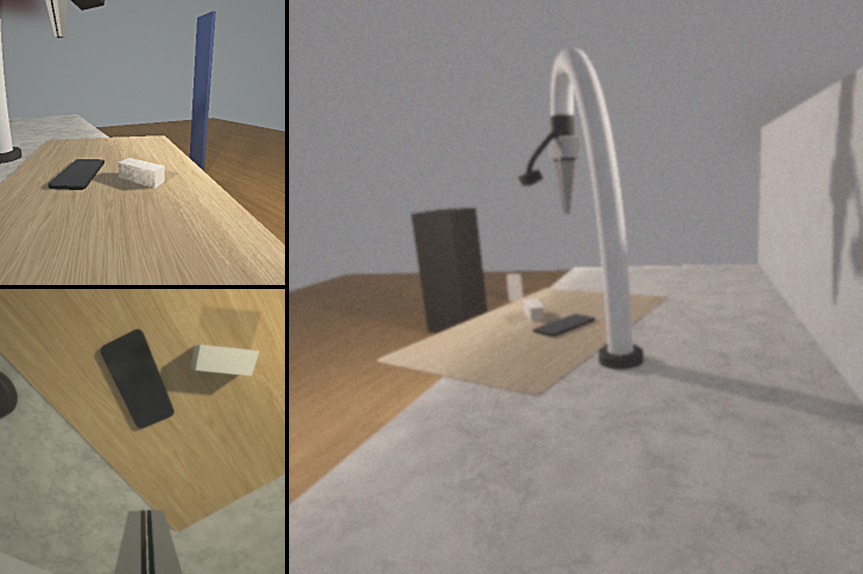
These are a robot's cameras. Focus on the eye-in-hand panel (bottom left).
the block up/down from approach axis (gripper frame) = up 60 millimeters
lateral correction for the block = right
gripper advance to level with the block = 243 millimeters
